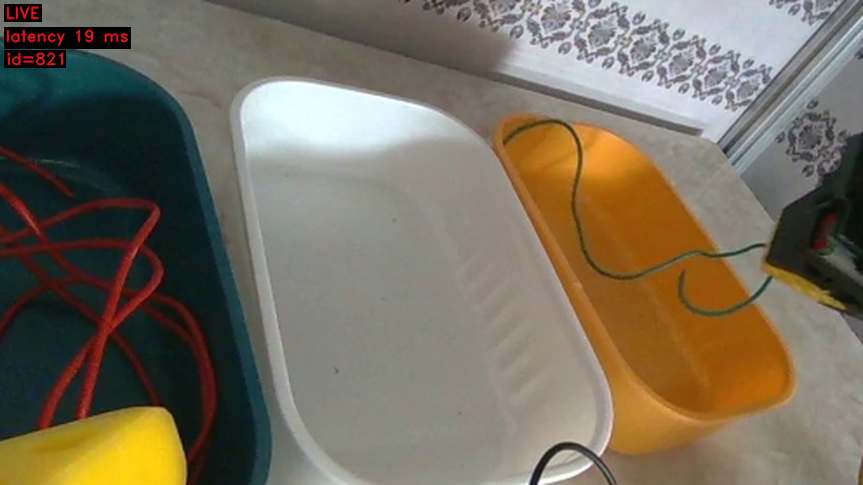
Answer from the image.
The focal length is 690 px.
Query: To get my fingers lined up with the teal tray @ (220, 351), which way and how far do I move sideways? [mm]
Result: 113 mm to the left.
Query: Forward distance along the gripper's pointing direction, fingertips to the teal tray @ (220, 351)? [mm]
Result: 136 mm.
